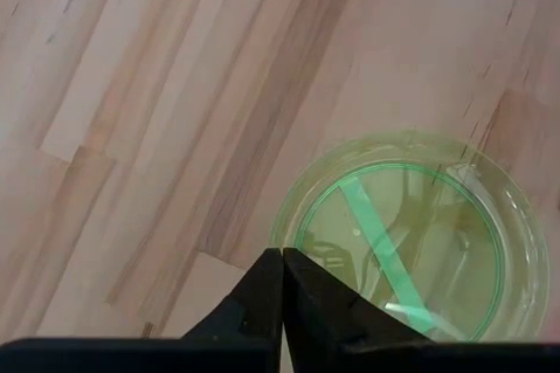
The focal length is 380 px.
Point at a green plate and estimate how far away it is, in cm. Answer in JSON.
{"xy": [424, 242], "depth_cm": 22.7}
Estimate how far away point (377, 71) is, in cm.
23.7
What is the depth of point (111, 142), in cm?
23.8
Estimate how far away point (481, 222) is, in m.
0.228
